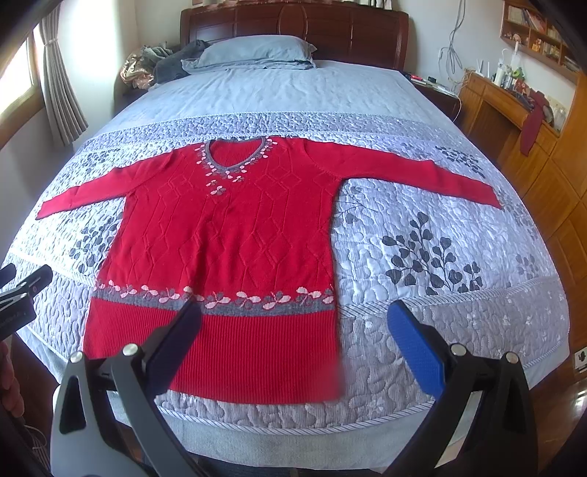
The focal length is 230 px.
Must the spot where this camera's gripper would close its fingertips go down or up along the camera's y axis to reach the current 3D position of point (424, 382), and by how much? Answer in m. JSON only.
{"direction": "down", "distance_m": 0.021}

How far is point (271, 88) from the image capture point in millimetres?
832

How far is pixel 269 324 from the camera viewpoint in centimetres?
26.2

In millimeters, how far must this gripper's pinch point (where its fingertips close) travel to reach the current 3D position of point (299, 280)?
170

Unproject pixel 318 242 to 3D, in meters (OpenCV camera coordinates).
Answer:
(0.037, 0.002, 0.338)

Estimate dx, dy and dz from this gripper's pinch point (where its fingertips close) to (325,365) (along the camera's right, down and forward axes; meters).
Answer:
(0.035, 0.109, 0.103)

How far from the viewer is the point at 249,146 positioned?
0.54 metres

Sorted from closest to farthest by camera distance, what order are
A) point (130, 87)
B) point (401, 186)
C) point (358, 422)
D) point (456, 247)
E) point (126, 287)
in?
point (358, 422), point (126, 287), point (456, 247), point (401, 186), point (130, 87)

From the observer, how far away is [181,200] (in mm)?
405

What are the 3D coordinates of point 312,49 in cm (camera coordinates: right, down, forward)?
(12.8, -137.5, 117.1)

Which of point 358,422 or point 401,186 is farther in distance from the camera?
point 401,186

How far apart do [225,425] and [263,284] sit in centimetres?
19.6

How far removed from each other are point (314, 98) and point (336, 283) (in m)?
0.78

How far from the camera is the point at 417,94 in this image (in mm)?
939

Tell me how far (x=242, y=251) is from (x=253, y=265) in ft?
0.10

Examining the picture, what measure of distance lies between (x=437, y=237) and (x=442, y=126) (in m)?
0.67

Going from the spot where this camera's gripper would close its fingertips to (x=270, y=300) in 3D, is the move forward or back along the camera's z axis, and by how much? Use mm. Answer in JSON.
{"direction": "forward", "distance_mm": 152}

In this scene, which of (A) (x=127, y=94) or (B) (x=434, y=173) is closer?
(B) (x=434, y=173)

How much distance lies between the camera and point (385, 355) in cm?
23.6

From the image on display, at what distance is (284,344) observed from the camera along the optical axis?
0.25 m

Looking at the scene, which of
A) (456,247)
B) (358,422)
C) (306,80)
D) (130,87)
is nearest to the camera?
(358,422)

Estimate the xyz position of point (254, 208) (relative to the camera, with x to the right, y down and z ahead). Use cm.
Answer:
(-7.1, -5.8, 39.0)

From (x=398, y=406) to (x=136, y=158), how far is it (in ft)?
2.67

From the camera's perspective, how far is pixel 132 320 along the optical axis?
0.24m

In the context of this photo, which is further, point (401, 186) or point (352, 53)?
point (352, 53)

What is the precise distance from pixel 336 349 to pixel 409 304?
0.12m

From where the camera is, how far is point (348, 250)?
1.086 feet
